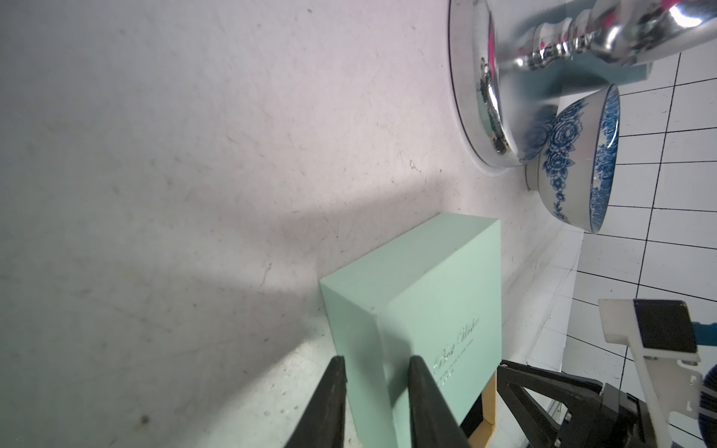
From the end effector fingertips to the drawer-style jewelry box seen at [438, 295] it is 3.8 cm.
